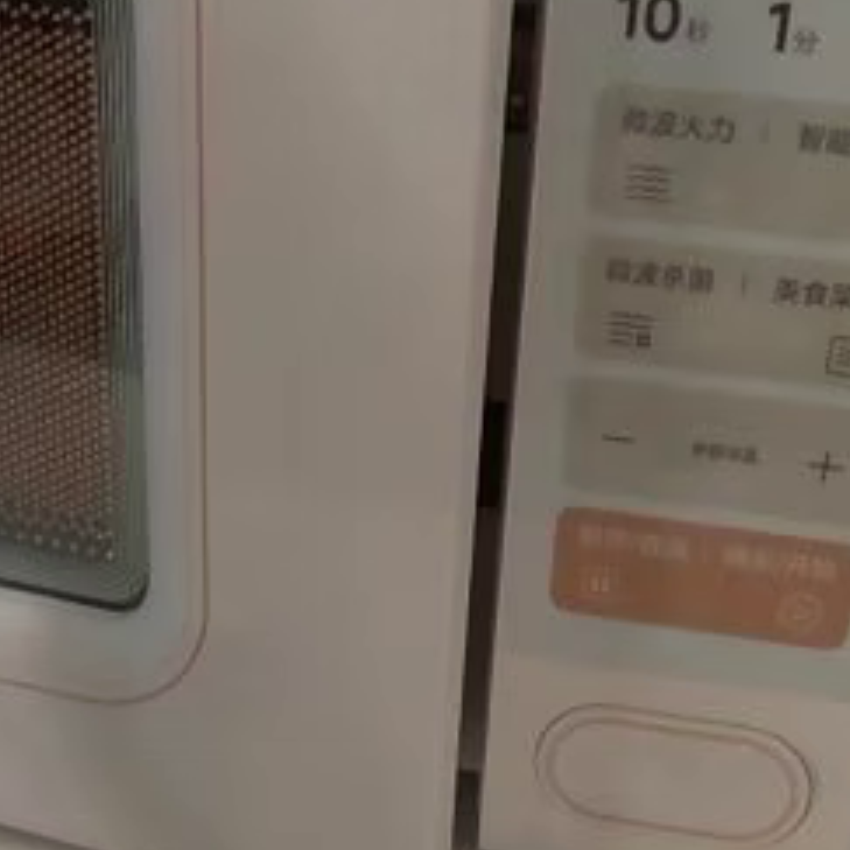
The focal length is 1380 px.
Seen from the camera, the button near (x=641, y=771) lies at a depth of 29.2 centimeters.
